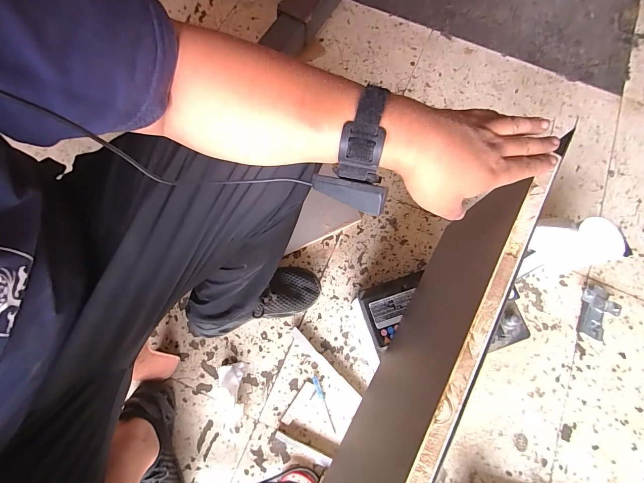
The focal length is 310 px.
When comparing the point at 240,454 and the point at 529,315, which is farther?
the point at 529,315

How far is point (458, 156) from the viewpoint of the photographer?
26.1 cm

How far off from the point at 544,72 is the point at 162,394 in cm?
127.7

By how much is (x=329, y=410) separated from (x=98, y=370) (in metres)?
0.466

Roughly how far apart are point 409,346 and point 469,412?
0.920ft

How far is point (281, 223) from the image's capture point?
42.2cm

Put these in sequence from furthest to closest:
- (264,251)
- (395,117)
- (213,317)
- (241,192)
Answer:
(213,317) > (264,251) > (241,192) > (395,117)

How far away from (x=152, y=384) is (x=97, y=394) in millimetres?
349

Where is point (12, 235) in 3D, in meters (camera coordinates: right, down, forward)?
(-0.213, -0.004, 0.214)

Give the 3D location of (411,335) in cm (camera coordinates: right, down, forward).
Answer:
(15.0, 15.7, 51.9)

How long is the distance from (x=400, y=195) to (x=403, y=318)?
364 millimetres

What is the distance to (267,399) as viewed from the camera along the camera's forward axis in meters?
0.653

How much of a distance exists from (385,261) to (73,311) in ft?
1.955

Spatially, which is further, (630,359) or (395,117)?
(630,359)

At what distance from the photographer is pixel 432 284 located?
0.540 metres

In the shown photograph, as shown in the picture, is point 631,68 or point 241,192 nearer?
point 241,192

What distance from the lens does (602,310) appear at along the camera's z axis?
0.698 m

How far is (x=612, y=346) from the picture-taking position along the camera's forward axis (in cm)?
69.5

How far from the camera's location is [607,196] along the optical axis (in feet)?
2.607

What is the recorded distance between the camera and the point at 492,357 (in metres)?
0.684

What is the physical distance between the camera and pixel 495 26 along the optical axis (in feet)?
3.121

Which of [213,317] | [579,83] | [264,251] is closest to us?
[264,251]

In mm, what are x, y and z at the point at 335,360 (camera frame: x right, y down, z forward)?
(29, 261, 677)
